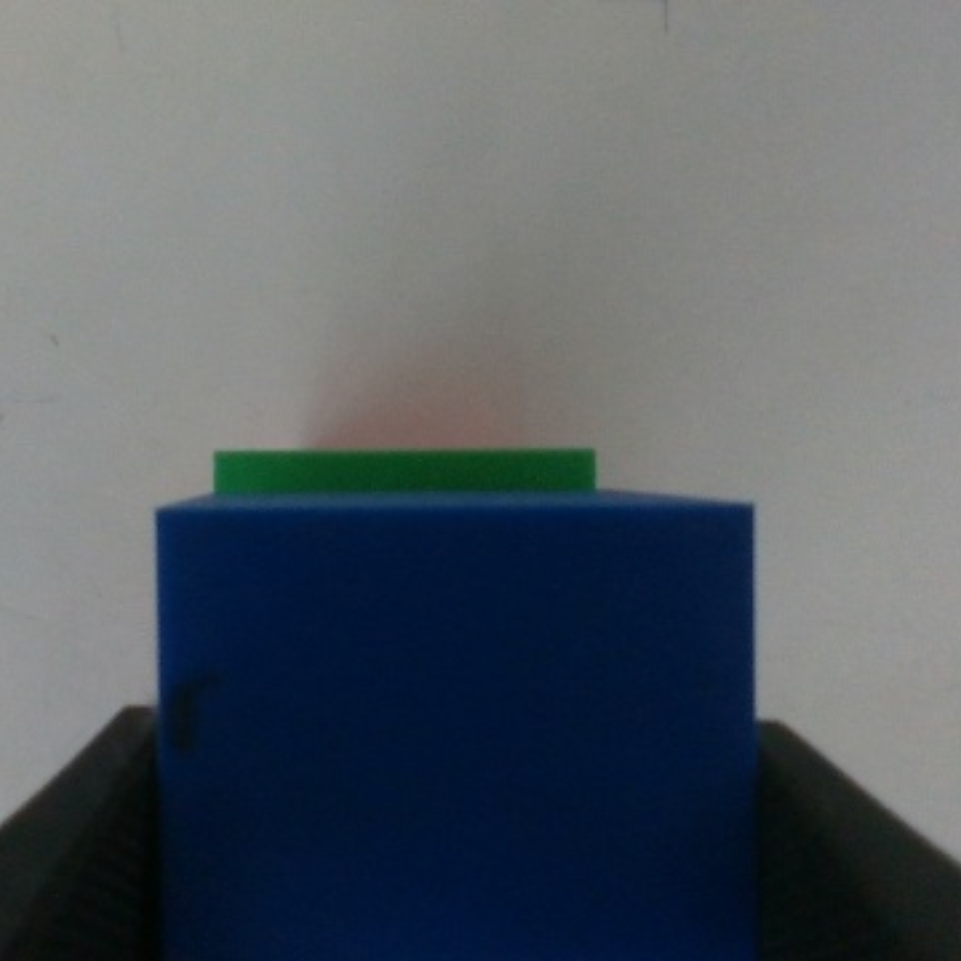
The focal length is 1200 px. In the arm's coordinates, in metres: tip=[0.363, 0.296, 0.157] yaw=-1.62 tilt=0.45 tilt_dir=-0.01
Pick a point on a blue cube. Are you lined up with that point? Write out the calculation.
Blue cube: at (455, 722)
Where the gripper would land: (435, 812)
Error right in the image: about 0.001 m
Error up in the image: about 0.010 m
Image right, in the arm's axes = (cos(yaw), sin(yaw)) = (cos(-1.62), sin(-1.62)) = (-0.049, -0.999)
Image up, in the arm's axes = (-sin(yaw), cos(yaw)) = (0.999, -0.049)
Move = error right * image right + error up * image up = 0.001 * (-0.049, -0.999) + 0.010 * (0.999, -0.049) = (0.010, -0.001) m
Goal = tip + move = (0.363, 0.296) + (0.010, -0.001) = (0.373, 0.295) m
Distance to move = sqrt(0.010^2 + (-0.001)^2) = 0.010 m
Lined up (within 0.02 m)? 0.010 < 0.02, so yes
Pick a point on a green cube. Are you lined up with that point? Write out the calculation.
Green cube: at (401, 471)
Where the gripper would land: (435, 812)
Error right in the image: about -0.004 m
Error up in the image: about 0.048 m
Image right, in the arm's axes = (cos(yaw), sin(yaw)) = (cos(-1.62), sin(-1.62)) = (-0.049, -0.999)
Image up, in the arm's axes = (-sin(yaw), cos(yaw)) = (0.999, -0.049)
Move = error right * image right + error up * image up = -0.004 * (-0.049, -0.999) + 0.048 * (0.999, -0.049) = (0.048, 0.002) m
Goal = tip + move = (0.363, 0.296) + (0.048, 0.002) = (0.411, 0.298) m
Distance to move = sqrt(0.048^2 + 0.002^2) = 0.048 m
Lined up (within 0.02 m)? 0.048 >= 0.02, so no
